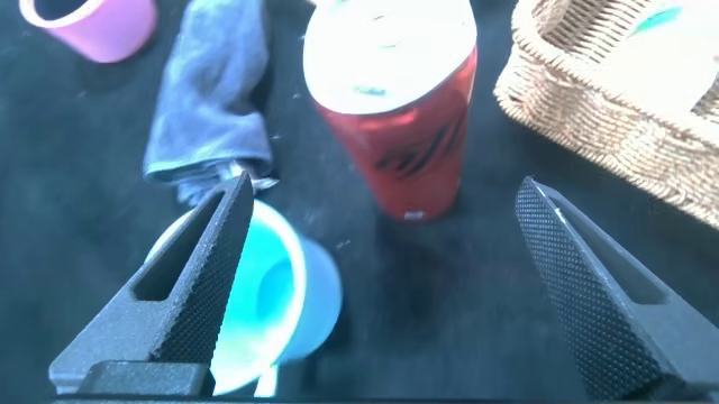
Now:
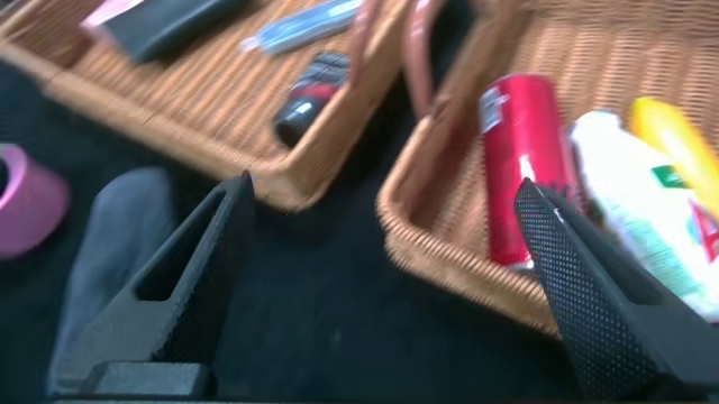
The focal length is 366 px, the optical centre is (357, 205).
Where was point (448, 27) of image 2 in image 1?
out of view
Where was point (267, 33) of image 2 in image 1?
out of view
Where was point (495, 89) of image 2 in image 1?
out of view
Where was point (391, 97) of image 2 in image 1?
out of view
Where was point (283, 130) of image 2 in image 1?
out of view
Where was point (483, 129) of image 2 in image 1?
out of view
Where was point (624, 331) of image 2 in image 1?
on the gripper
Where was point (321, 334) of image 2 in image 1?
hidden
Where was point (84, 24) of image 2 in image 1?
out of view
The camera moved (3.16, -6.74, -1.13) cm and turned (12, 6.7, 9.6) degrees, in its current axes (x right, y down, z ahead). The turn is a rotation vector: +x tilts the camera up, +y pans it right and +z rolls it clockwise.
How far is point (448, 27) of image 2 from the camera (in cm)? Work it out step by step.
In image 1: out of view, so can't triangulate
Depth ≈ 36.5 cm
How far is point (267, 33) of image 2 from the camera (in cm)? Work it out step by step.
In image 1: out of view, so can't triangulate
Depth ≈ 37.1 cm
